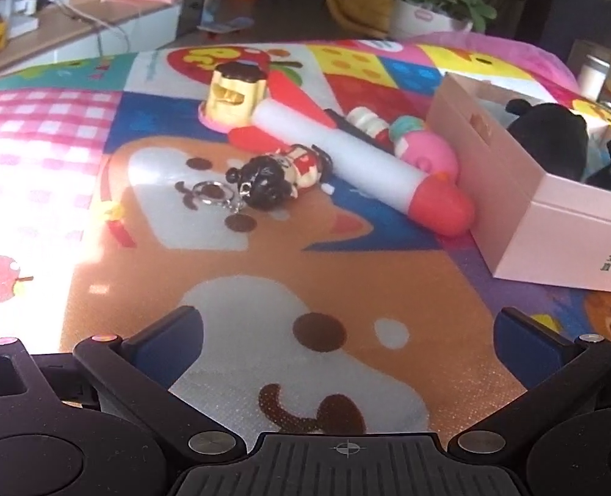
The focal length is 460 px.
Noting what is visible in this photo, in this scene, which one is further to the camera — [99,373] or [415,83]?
[415,83]

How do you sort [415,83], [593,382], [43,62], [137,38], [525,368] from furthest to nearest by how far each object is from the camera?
[137,38] → [43,62] → [415,83] → [525,368] → [593,382]

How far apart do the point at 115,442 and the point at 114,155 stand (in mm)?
233

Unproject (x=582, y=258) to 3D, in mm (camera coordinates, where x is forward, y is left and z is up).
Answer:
(229, -158, -9)

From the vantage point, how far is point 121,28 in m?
1.580

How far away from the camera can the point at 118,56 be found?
391 mm

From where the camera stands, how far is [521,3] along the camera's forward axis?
88.24 inches

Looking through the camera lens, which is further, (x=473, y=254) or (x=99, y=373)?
(x=473, y=254)

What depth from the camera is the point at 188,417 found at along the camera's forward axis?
7.2 centimetres

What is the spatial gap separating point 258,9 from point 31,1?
7.795ft

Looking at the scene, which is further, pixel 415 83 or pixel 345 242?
pixel 415 83

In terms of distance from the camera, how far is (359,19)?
5.813ft

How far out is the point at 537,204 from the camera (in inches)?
8.36

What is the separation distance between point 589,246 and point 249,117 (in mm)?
240

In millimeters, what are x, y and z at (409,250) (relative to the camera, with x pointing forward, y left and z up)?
(249, -57, -2)

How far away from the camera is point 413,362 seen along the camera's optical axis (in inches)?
7.24

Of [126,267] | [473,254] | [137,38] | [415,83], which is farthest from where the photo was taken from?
[137,38]

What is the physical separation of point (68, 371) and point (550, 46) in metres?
2.523

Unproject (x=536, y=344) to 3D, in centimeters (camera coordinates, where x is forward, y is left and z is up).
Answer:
(10.5, -5.8, -2.6)

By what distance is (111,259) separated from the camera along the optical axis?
0.638 feet

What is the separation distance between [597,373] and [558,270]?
7.11 inches

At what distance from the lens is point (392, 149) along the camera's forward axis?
0.314 m

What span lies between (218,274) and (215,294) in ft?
0.043
